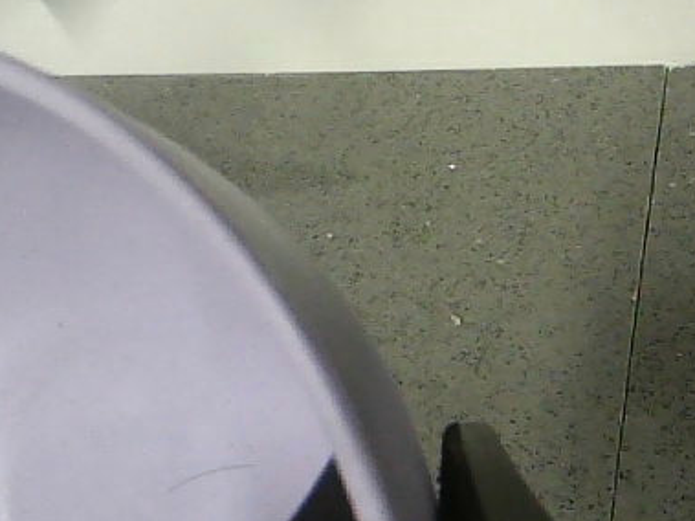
<question>Which object lies further away from the lens, the surface at x=391, y=498 or the surface at x=675, y=411?</question>
<answer>The surface at x=675, y=411</answer>
<question>More than 30 centimetres between the camera and the surface at x=63, y=164? (Y/N)</question>
<answer>N</answer>
<question>Depth reading at the surface at x=233, y=48? Answer in centimetres.</question>
<answer>Around 62.0 centimetres</answer>
<question>Checking: how far is the surface at x=88, y=314 from my camera right now? Answer in centimetres.</question>
<answer>Around 14.6 centimetres</answer>
<question>Give the 3D distance separating the surface at x=391, y=498 and the surface at x=279, y=219. Answer in centimetres.</question>
<answer>Around 46.1 centimetres</answer>
<question>The surface at x=279, y=219 — depth? Answer in centimetres.</question>
<answer>Around 54.1 centimetres</answer>
